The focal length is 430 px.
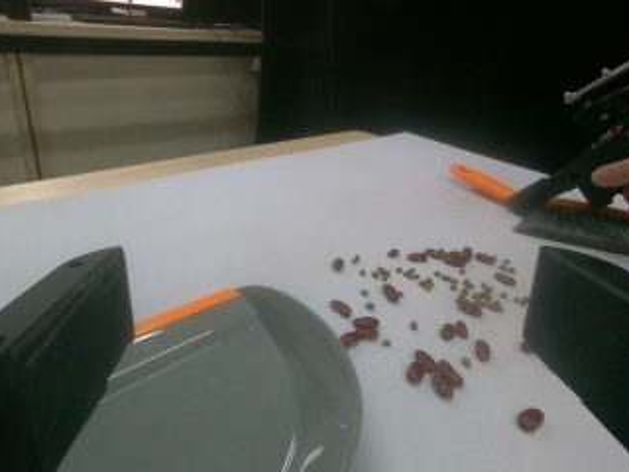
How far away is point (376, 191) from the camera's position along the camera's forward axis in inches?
18.86

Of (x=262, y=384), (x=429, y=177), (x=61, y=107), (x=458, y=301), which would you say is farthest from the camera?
(x=61, y=107)

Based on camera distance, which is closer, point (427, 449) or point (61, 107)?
point (427, 449)

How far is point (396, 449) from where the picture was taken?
19.5 cm

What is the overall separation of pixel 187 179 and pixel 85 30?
2.618ft

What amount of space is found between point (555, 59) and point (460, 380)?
96.2 cm

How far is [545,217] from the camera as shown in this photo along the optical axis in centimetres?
44.9

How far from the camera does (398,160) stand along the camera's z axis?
0.597 meters

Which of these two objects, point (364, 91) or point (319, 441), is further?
point (364, 91)

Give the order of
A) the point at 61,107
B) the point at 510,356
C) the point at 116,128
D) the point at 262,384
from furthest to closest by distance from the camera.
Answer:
the point at 116,128, the point at 61,107, the point at 510,356, the point at 262,384

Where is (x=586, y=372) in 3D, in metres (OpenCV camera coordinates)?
(0.049, 0.025, 0.081)

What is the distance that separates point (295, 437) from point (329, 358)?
40 millimetres

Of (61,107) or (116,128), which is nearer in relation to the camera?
(61,107)

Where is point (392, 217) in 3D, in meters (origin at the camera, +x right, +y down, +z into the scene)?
(0.075, -0.018, 0.423)

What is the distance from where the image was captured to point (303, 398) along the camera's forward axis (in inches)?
8.31

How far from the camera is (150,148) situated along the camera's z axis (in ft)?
5.131

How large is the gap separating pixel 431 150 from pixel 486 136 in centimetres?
50.4

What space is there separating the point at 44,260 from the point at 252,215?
0.566ft

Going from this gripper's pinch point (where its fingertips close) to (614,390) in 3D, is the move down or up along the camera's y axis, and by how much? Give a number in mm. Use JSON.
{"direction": "down", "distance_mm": 20}

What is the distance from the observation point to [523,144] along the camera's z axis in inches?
39.35

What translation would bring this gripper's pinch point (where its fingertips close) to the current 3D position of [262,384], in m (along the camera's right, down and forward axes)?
(-0.029, 0.068, 0.100)

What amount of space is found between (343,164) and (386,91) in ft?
3.190

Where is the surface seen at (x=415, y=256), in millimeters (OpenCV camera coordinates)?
(81, 17, 353)

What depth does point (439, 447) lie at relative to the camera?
0.653ft

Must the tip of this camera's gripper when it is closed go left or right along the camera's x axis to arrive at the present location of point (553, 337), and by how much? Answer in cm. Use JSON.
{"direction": "right", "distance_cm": 4.5}

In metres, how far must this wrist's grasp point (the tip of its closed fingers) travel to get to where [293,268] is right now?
0.206

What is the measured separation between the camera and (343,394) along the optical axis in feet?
0.689
